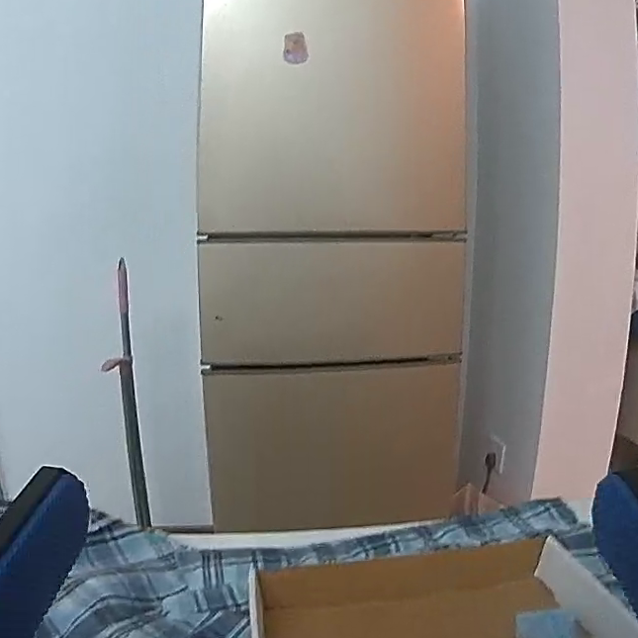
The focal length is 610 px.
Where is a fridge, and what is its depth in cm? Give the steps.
Position in the image: (329, 164)
Edge pixels: (198, 187), (465, 187)
Size in pixels = 465 − 198 = 267 px
Actual size ≈ 51.5 cm
Depth = focal length × actual size ÷ size in pixels = 610 × 51.5 ÷ 267 = 117.7 cm
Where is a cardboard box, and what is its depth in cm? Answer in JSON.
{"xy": [439, 606], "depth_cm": 41.7}
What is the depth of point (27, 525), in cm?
8.5
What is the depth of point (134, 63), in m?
1.477
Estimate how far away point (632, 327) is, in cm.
143.7
